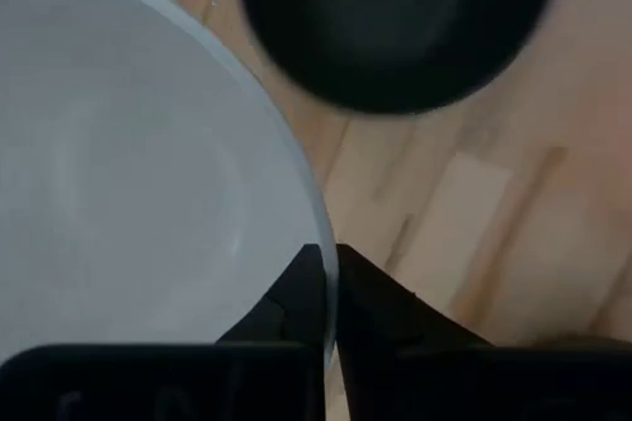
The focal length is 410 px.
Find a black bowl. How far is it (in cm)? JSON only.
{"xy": [390, 36], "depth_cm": 25.1}
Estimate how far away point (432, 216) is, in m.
0.283
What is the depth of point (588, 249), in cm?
27.5
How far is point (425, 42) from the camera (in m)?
0.246
